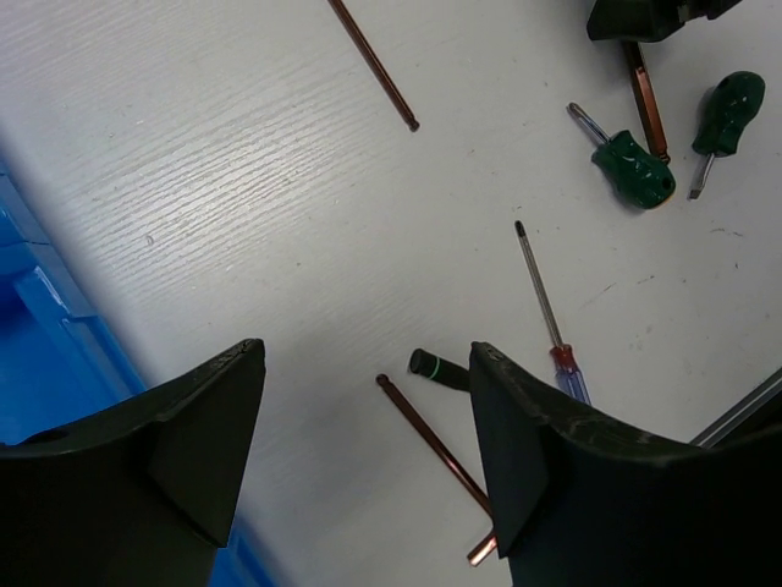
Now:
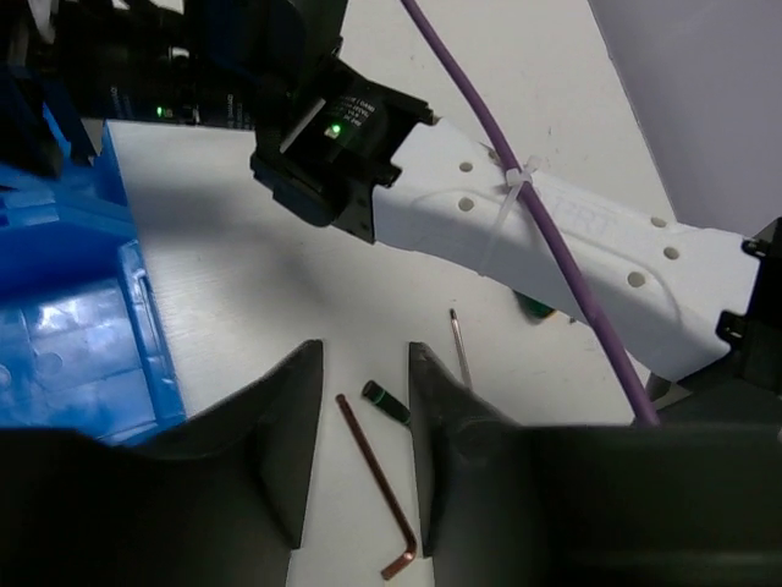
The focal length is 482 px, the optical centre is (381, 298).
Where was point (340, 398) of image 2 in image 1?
[381, 379]
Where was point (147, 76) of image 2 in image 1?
out of view
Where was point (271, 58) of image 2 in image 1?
out of view
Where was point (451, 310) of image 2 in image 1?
[517, 222]
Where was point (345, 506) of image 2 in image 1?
[411, 499]
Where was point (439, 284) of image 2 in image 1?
[494, 189]
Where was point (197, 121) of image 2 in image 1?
out of view
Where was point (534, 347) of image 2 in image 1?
[638, 247]
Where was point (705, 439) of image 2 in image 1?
on the gripper
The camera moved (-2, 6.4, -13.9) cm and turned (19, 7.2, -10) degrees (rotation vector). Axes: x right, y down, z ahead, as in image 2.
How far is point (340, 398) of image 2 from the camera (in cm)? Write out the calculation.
Match in image 1: (381, 379)
Lens distortion: small
Without the rotation = (381, 379) rotated by (-19, -7.2, 10) degrees = (285, 554)
Disparity in y = 554 - 398 = 156 px
Pixels from centre = 554 - 298 = 256 px
Depth = (focal length · move down - pixels from centre · move ahead) / disparity = (482 · 6.4 - 256 · (-13.9)) / 156 = (3084.8 - (-3558.4)) / 156 = 6643.2 / 156 = 42.6 cm
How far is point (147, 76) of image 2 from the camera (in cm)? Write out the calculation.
Match in image 1: out of view, so can't triangulate
Depth ≈ 23.8 cm
